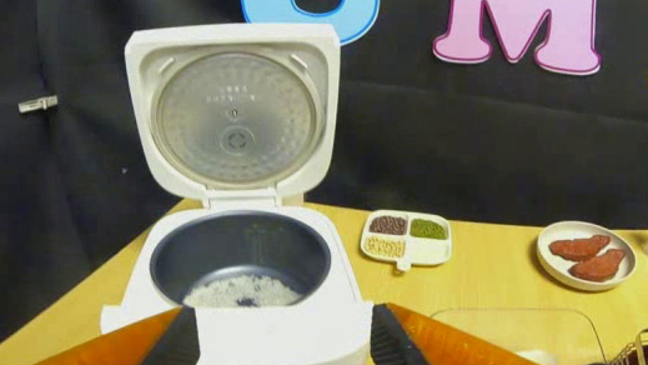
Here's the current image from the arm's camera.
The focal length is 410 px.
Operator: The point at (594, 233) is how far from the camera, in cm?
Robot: The point at (594, 233) sits 64.2 cm from the camera.
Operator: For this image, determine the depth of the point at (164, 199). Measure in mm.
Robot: The range from the camera to the point at (164, 199) is 978 mm.
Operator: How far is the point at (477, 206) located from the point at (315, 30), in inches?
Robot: The direct distance between the point at (477, 206) and the point at (315, 30) works out to 23.2 in.
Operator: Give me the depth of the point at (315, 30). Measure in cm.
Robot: In camera coordinates, the point at (315, 30) has a depth of 38.7 cm.
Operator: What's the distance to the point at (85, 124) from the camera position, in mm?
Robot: The point at (85, 124) lies at roughly 851 mm from the camera.
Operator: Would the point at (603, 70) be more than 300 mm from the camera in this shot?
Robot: Yes.
